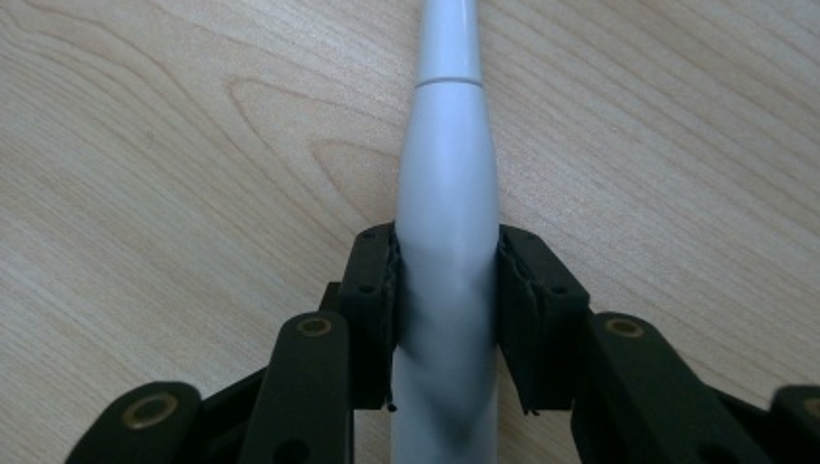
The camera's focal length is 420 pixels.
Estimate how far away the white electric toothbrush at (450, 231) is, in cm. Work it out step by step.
Physical span: about 2.1 cm
Edge pixels: (394, 231), (497, 232)
Apparent span = sqrt((497 - 394)^2 + (232 - 231)^2) = 103 px
Depth = focal length * physical span / apparent span = 420 * 2.1 / 103 = 8.6 cm
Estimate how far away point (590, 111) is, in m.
0.11
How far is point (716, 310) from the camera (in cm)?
10.9
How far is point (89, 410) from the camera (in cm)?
11.6
